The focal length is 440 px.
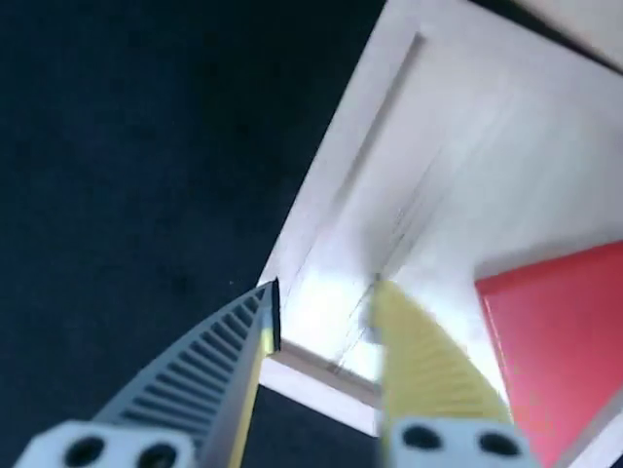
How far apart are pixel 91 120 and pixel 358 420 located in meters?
0.123

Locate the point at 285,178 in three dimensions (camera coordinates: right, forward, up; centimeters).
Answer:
(-0.4, 12.8, 1.4)

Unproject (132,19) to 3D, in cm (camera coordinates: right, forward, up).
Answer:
(-4.5, 11.9, 5.6)

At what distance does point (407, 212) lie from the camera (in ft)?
0.409

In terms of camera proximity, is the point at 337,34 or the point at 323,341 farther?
the point at 323,341

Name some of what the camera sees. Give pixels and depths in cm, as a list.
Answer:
- tray [341,146]: 11.6 cm
- red triangle [555,332]: 12.5 cm

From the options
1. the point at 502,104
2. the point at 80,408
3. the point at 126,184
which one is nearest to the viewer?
the point at 502,104

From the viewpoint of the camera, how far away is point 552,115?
0.110 metres

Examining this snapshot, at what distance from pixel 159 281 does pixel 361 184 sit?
0.239 feet

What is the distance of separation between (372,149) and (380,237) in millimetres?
26

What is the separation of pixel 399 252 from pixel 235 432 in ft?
0.221

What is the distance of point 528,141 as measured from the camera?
114 mm

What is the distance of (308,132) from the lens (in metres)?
0.123

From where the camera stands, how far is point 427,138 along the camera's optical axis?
117 mm

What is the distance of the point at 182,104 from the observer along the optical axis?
12.5 cm

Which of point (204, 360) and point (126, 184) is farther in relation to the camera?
point (126, 184)

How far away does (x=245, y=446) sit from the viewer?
0.530ft

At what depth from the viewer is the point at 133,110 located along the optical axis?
0.417ft
